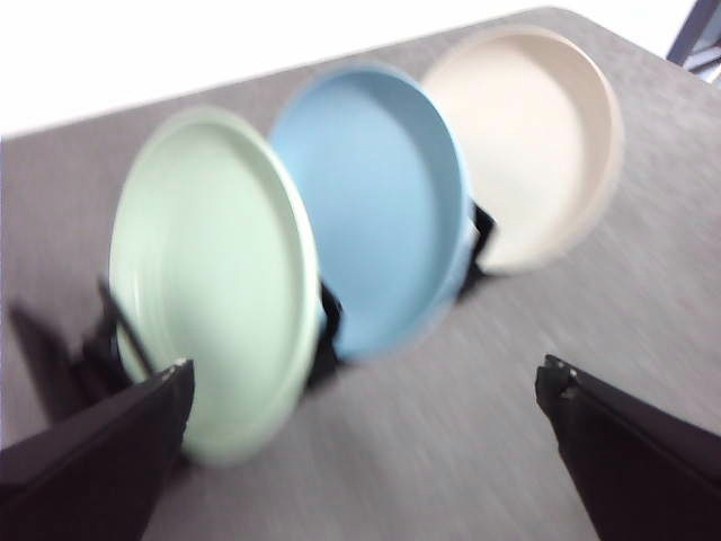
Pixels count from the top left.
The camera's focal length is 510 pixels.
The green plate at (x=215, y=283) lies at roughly 0.358 metres from the camera.
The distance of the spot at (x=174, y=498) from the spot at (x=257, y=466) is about 0.056 metres.
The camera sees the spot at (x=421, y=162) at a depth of 0.355 metres.
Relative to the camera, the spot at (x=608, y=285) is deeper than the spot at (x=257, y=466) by 0.148 metres.
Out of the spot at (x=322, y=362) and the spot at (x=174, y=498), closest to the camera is the spot at (x=174, y=498).
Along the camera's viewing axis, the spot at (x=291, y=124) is 0.419 metres out.
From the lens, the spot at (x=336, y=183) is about 0.410 metres away.
